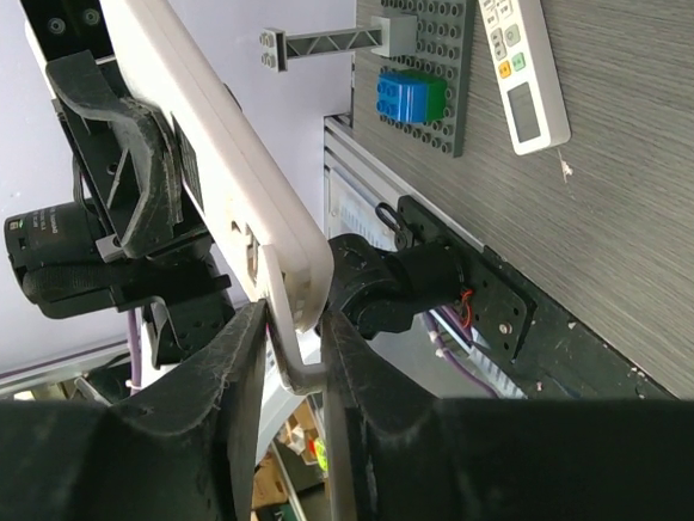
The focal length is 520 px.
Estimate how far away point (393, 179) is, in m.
0.581
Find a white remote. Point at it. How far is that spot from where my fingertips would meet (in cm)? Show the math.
Where the fingertips would meet: at (292, 315), depth ≈ 14.9 cm
White remote: at (520, 67), depth ≈ 34.4 cm
Forward = object depth - fingertip depth = 34.4 - 14.9 = 19.5 cm
Right of the fingertips ≈ 14.9 cm
Down from the fingertips ≈ -14.4 cm
Distance = sqrt(forward^2 + right^2 + down^2) = sqrt(19.5^2 + 14.9^2 + (-14.4)^2) = 28.5 cm
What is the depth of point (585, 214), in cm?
34.7
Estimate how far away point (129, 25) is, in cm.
16.3
